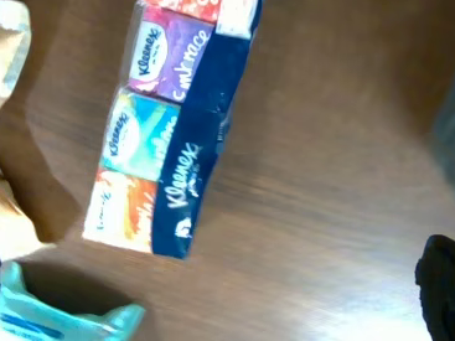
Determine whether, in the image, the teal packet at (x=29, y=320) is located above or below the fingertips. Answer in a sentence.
In the image, the teal packet at (x=29, y=320) is below the fingertips.
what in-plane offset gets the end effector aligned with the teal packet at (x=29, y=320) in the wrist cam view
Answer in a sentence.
Depth aside, aligning with the teal packet at (x=29, y=320) needs a move of 0.146m to the left and 0.195m down.
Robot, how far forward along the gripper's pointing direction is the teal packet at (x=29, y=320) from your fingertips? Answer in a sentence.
The approach depth from the fingertips to the teal packet at (x=29, y=320) is about 0.131m.
